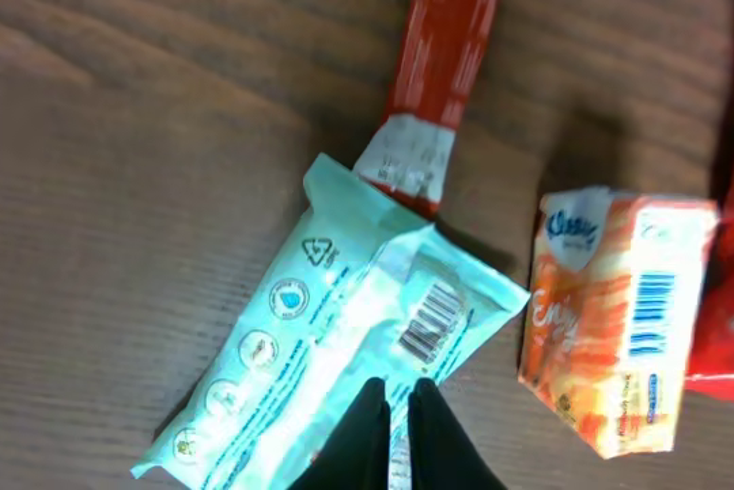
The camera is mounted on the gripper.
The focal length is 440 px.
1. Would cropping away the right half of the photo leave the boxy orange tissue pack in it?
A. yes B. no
B.
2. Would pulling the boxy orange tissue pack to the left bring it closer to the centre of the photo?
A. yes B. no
A.
